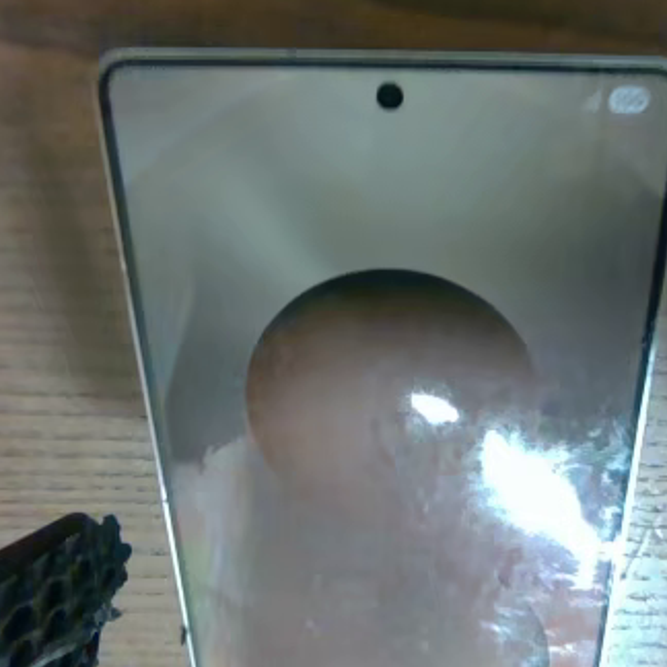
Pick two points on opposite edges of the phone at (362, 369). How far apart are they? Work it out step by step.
Physical size ≈ 7.8 cm
Opposite edges: (143, 369), (649, 369)
Size in the image = 649 - 143 = 506 px
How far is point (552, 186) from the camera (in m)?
0.091
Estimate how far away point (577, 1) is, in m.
0.093
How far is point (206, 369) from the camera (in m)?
0.102
